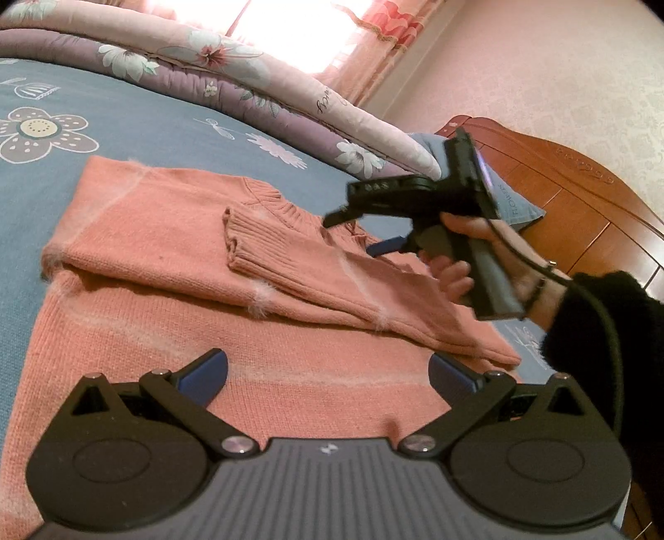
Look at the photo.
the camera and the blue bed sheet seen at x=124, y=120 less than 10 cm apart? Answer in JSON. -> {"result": false}
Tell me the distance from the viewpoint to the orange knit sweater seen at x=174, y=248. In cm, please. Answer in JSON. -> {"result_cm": 16.0}
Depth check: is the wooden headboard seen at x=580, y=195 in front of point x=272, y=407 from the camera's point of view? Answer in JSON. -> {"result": false}
